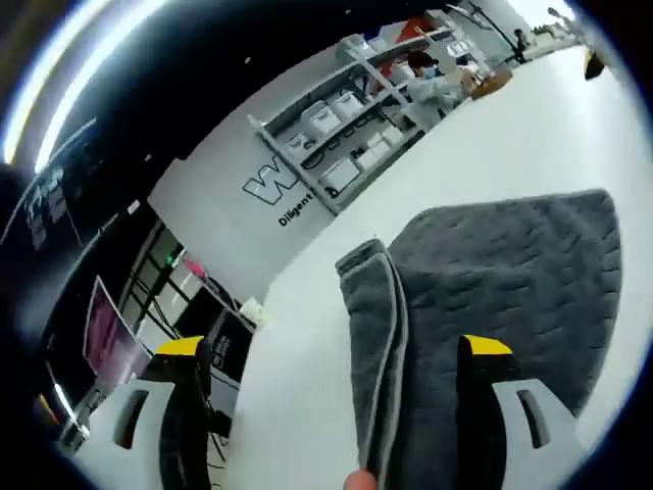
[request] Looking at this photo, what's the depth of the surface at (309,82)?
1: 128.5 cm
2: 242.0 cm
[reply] 2
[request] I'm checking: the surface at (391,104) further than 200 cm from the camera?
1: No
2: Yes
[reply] 2
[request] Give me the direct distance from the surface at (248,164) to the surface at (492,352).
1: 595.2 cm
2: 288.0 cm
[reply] 2
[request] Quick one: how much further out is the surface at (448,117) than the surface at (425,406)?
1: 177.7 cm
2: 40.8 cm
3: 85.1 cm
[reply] 3
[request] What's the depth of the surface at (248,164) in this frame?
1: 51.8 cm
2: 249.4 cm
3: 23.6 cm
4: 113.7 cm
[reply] 2
